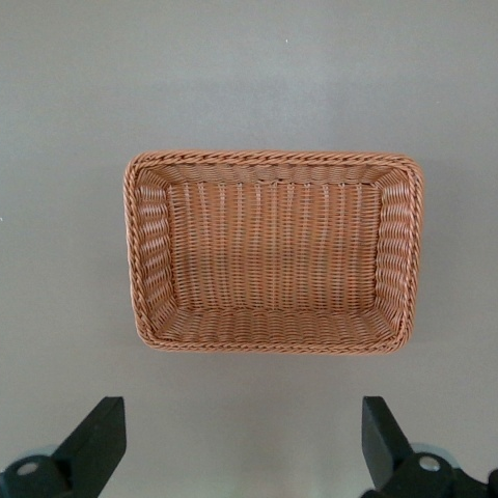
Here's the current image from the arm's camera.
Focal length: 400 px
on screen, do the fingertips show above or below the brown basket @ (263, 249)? The fingertips appear below the brown basket @ (263, 249) in the camera image.
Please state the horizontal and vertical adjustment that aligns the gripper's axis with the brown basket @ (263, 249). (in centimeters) You'd move 0.1cm to the right and 3.5cm up.
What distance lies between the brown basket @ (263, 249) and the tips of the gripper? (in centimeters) 37.3cm in a straight line.
